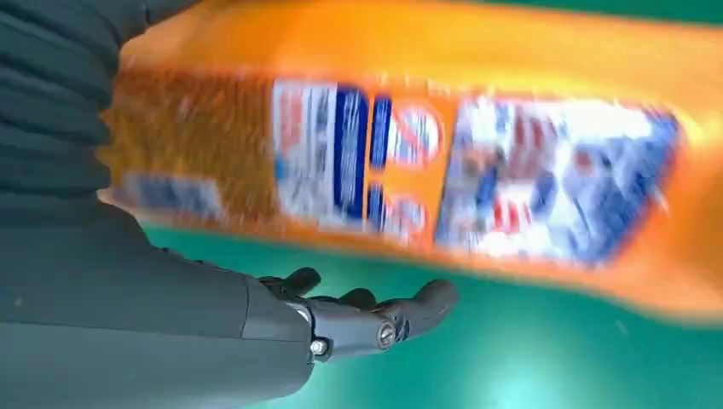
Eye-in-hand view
Of the two, the point at column 691, row 360 and the point at column 504, row 61, the one nearest the camera is the point at column 504, row 61.
Of the two, the point at column 465, row 287 and the point at column 309, row 81, the one nearest the camera is the point at column 309, row 81.
Of the two, the point at column 535, row 359 and the point at column 278, row 43, the one nearest the camera is the point at column 278, row 43.
Measured from the camera, the point at column 533, row 85 is 9.7 centimeters away.
Straight-line distance, the point at column 309, row 81 to the point at column 691, row 360: 25.1 centimeters.
distance from the point at column 465, row 287 to the point at column 504, row 61 is roughly 14.7 centimeters
The straight-line distance between the point at column 535, row 359 and the point at column 533, row 85 is 20.2 centimeters.
